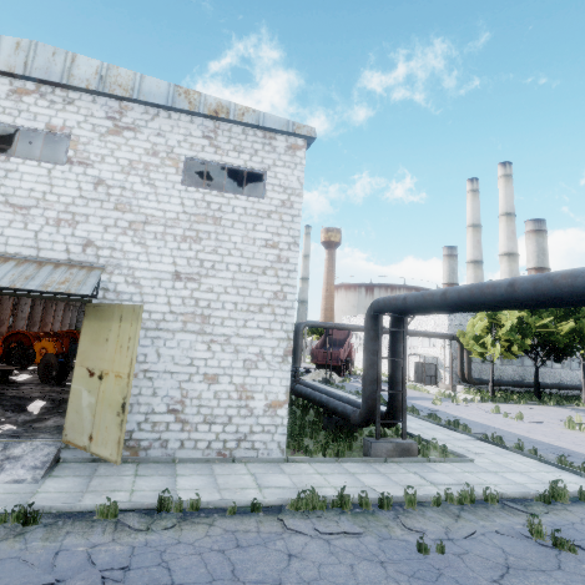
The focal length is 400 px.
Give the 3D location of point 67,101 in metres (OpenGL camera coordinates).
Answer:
(-7.24, 6.16, -12.06)

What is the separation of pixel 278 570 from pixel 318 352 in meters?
35.4

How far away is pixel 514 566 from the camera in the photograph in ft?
25.8

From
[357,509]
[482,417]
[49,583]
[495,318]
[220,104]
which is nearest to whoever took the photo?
[49,583]

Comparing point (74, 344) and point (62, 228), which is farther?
point (74, 344)

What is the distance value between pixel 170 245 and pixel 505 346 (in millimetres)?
32277

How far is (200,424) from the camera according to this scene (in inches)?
495

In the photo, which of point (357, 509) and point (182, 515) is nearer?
point (182, 515)

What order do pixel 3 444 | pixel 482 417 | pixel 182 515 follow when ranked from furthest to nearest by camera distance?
1. pixel 482 417
2. pixel 3 444
3. pixel 182 515

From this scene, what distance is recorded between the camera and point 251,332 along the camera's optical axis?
13.3 meters

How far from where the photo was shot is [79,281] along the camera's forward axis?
35.7 feet

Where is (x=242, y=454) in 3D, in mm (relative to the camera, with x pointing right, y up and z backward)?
(-1565, -4923, -12879)

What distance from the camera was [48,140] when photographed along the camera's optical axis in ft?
52.3

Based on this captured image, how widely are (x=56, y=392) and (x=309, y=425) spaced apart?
12.1m

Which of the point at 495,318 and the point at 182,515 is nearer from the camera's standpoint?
the point at 182,515

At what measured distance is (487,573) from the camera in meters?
7.57

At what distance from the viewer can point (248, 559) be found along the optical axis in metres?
7.25

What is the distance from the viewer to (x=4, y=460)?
10.2m

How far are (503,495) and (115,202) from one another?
13.9m

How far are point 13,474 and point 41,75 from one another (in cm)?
1127

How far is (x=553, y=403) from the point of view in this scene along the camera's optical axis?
113 ft

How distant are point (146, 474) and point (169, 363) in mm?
3031

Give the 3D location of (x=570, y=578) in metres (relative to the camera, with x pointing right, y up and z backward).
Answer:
(4.83, -4.91, -7.68)
